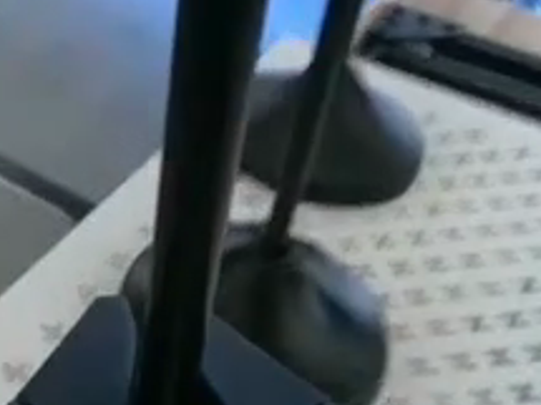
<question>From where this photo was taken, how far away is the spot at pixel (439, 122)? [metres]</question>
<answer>0.32 m</answer>
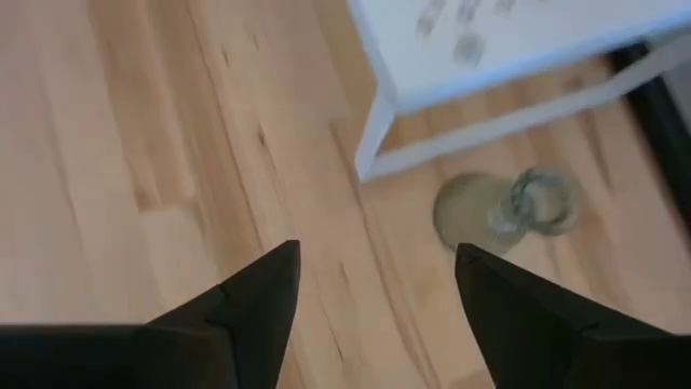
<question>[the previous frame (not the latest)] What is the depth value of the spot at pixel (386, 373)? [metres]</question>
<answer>0.22 m</answer>
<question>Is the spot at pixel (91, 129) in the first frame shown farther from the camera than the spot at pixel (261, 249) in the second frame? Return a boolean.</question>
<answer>True</answer>
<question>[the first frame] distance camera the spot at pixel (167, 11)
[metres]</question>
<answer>2.45 m</answer>
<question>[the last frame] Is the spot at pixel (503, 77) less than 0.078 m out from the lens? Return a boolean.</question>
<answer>False</answer>
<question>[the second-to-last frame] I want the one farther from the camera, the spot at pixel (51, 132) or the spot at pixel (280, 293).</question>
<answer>The spot at pixel (51, 132)</answer>
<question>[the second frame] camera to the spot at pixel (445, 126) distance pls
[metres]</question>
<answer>0.28 m</answer>
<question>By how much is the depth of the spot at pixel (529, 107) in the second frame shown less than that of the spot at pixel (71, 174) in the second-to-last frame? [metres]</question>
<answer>1.51 m</answer>
